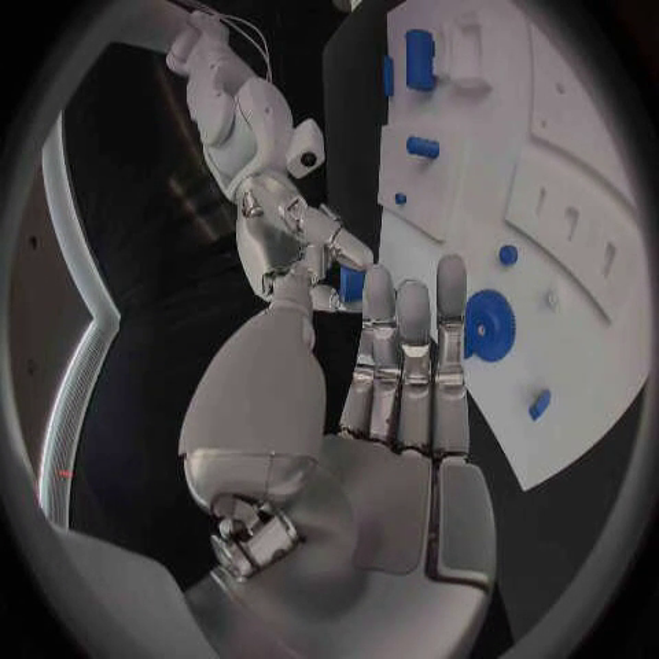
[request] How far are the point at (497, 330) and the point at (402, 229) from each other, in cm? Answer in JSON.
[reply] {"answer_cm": 18.5}
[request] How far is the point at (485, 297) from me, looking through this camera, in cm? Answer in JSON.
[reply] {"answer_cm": 14.2}
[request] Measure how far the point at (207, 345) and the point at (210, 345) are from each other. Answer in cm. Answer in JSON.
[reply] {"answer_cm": 1.6}
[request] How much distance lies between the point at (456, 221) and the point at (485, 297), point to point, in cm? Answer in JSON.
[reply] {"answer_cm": 7.5}
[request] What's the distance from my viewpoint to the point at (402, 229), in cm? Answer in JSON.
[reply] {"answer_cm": 26.1}
